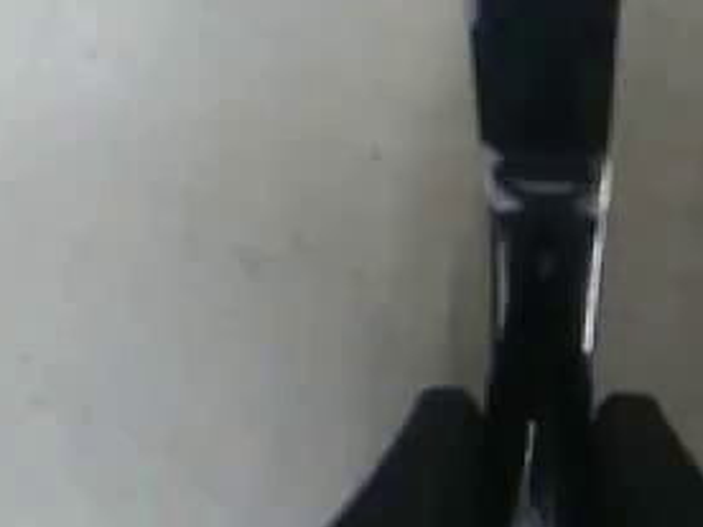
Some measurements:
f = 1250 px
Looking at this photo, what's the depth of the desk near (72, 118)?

12.4 cm.

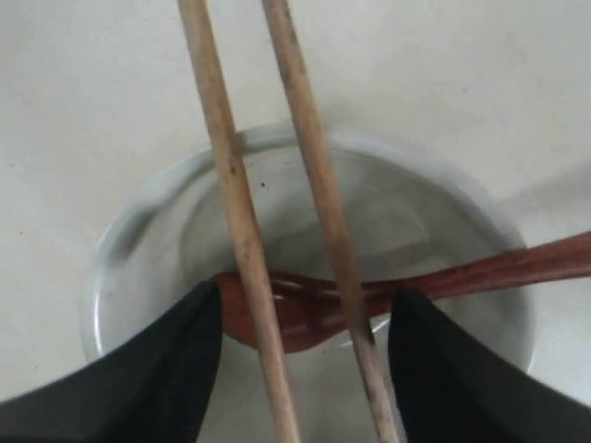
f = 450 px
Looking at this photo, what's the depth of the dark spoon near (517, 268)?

11.8 cm.

